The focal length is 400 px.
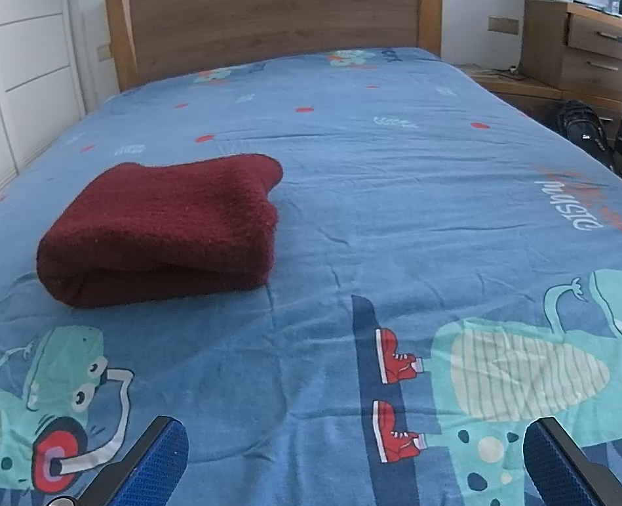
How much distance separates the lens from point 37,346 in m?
0.35

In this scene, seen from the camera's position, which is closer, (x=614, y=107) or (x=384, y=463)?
(x=384, y=463)

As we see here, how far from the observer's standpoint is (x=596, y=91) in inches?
59.01

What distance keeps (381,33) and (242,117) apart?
1.20 metres

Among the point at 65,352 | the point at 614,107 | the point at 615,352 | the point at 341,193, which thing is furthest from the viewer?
the point at 614,107

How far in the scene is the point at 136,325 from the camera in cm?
35.6

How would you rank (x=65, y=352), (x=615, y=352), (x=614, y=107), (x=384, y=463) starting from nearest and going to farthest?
(x=384, y=463)
(x=615, y=352)
(x=65, y=352)
(x=614, y=107)

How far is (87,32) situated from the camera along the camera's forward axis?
5.591ft

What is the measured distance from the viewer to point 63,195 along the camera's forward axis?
0.69 metres

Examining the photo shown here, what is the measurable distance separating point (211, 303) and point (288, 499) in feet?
0.65

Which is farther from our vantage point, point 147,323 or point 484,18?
point 484,18

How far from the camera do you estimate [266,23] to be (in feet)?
5.63

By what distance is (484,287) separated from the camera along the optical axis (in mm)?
356

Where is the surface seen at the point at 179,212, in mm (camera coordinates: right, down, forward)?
(-125, -40, 377)

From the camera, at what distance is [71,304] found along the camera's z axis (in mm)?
377

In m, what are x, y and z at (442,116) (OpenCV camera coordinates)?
(0.285, -0.311, 0.855)

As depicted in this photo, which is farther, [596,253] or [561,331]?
[596,253]

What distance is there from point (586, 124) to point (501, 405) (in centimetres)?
175.5

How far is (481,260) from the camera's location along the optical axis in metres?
0.39

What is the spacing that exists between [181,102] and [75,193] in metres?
0.62

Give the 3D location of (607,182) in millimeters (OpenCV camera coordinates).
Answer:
(497, -137, 563)

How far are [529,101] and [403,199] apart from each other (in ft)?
4.84

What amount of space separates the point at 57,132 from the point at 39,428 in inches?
73.98
